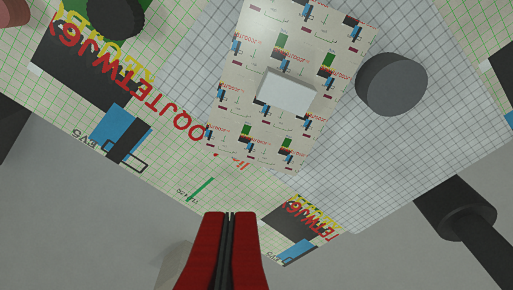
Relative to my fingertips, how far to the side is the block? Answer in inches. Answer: I'd say 1.5 inches to the right.
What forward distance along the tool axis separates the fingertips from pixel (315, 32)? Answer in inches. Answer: Around 7.9 inches forward.
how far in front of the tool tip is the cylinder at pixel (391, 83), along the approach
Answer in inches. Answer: Something like 7.5 inches.
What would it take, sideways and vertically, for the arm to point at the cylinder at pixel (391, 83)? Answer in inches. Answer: Correction is 5.9 inches to the right and 0.1 inches up.
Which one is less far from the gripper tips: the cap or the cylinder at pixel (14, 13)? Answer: Nearer: the cap
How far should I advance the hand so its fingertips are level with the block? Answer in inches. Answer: About 7.0 inches.
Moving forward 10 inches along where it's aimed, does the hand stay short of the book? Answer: Nope
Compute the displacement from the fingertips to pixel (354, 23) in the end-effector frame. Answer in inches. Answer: The move is 4.1 inches to the right, 2.3 inches up and 7.9 inches forward.
